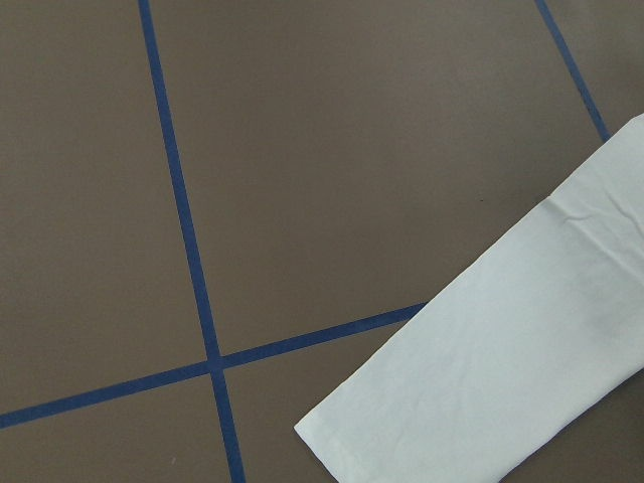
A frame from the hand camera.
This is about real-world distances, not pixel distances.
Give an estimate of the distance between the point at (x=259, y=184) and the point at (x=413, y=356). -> 19.8 cm
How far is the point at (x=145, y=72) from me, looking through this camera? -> 43.9 cm
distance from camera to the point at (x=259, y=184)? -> 41.6 cm
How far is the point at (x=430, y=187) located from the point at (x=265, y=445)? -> 25.8 cm
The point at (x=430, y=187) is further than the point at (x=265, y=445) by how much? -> 6.9 cm
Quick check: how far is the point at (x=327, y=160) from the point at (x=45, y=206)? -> 24.6 cm
